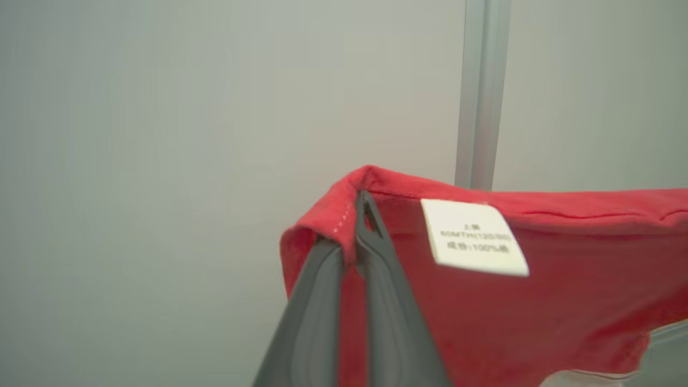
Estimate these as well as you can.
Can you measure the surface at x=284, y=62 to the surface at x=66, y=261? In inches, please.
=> 11.7 inches
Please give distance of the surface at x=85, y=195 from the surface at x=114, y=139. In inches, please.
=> 2.5 inches
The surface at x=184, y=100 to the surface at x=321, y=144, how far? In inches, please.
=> 5.4 inches
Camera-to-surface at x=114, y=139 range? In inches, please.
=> 9.0 inches
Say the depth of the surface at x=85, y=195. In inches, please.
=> 9.3 inches
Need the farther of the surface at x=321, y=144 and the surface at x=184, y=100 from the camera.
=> the surface at x=321, y=144
